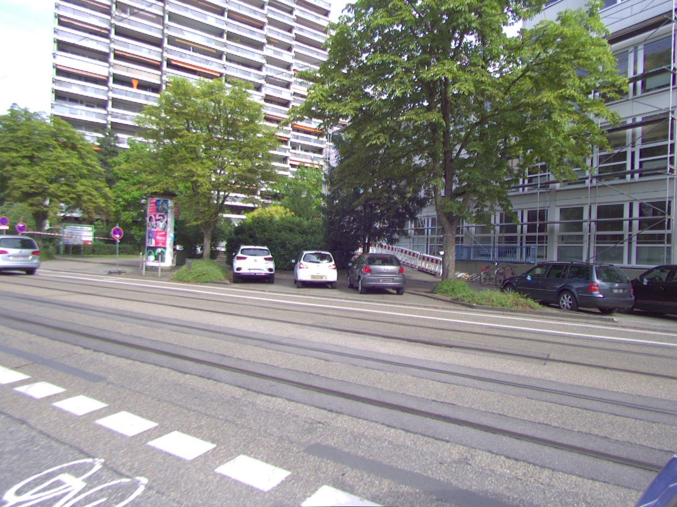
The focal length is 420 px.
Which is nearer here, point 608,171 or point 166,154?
point 608,171

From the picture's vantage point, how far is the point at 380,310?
1103 cm

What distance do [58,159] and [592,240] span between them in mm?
33862

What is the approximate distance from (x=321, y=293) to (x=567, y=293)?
8013mm

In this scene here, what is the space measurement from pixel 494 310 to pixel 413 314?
2.70m

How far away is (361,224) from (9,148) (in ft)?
85.3

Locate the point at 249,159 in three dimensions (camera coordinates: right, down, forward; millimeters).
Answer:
(-4431, -4515, 20976)

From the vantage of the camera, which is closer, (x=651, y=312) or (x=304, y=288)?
(x=651, y=312)

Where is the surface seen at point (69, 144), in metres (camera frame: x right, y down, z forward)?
(-20.12, -7.87, 31.91)

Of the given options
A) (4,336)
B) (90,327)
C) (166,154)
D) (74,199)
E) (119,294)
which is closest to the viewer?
(4,336)

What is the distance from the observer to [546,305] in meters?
11.6

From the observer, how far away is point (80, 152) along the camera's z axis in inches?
1275

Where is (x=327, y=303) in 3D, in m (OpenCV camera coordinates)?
(-0.31, 1.42, 12.29)

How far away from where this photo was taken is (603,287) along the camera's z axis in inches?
441

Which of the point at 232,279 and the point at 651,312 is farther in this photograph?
the point at 232,279

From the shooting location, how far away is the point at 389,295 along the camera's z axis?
15215 millimetres

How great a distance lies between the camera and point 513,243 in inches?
931

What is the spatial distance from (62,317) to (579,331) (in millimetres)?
11291

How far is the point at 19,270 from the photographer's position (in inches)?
714

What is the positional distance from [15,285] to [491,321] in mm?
14840

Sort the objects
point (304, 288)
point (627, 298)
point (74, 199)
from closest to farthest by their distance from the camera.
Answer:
1. point (627, 298)
2. point (304, 288)
3. point (74, 199)

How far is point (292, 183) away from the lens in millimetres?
55436

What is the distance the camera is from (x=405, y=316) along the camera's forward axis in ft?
33.0
